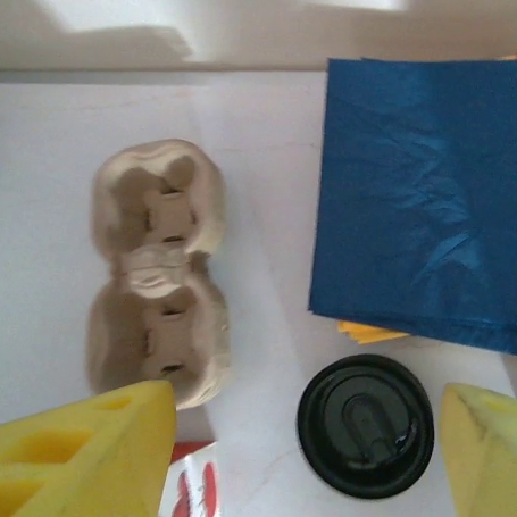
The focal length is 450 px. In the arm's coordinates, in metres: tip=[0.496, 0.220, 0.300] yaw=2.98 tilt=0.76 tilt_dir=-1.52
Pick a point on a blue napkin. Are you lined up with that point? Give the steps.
Blue napkin: at (470, 221)
Where the gripper would land if lowered vertically: (367, 381)
Error right in the image ≈ 0.075 m
Error up in the image ≈ 0.106 m
Image right, in the arm's axes = (cos(yaw), sin(yaw)) = (cos(2.98), sin(2.98)) = (-0.987, 0.161)
Image up, in the arm's axes = (-sin(yaw), cos(yaw)) = (-0.161, -0.987)
Move = error right × image right + error up × image up = 0.075 × (-0.987, 0.161) + 0.106 × (-0.161, -0.987) = (-0.091, -0.093) m
Goal = tip + move = (0.496, 0.220) + (-0.091, -0.093) = (0.405, 0.127) m
Distance to move = √((-0.091)² + (-0.093)²) = 0.130 m
Lined up (within 0.02 m)? 0.130 ≥ 0.02, so no
